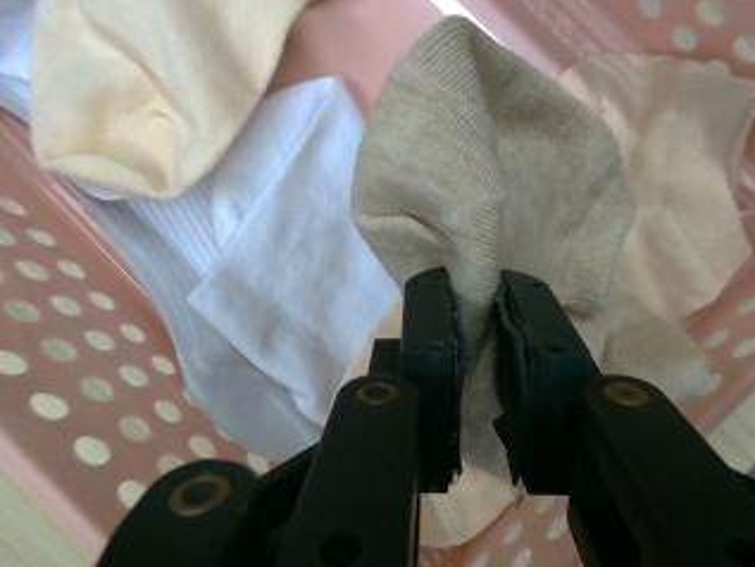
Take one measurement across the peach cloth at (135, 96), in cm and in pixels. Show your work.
Actual span ~ 7.2 cm
Edges: (34, 96), (260, 96)
Span in the image = 260 - 34 = 226 px
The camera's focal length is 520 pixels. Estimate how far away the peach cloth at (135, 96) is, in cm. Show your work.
Distance from the camera = focal length * actual span / span in the image = 520 * 7.2 / 226 = 16.6 cm
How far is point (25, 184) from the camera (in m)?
0.187
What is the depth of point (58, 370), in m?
0.135
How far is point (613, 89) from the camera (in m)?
0.177
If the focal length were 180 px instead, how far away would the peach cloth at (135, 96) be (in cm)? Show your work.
Distance from the camera = focal length * actual span / span in the image = 180 * 7.2 / 226 = 5.7 cm
